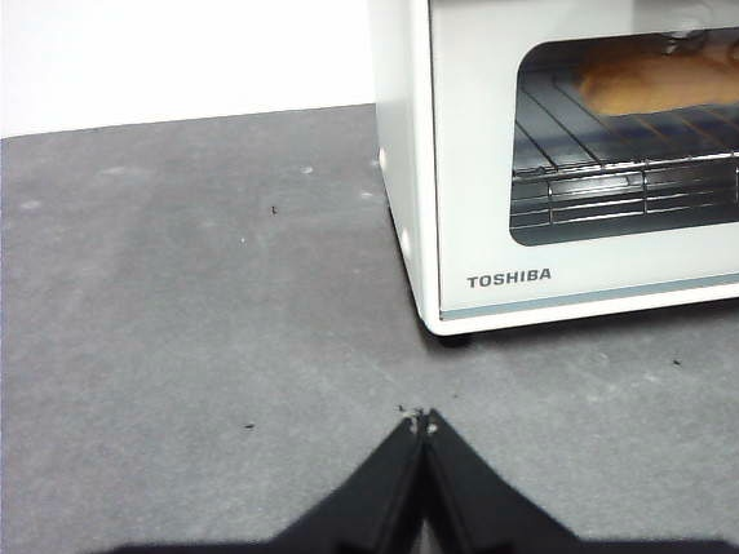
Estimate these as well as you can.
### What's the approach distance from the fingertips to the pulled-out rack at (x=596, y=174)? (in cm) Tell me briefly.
17 cm or so.

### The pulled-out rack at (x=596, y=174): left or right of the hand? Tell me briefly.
Should be right.

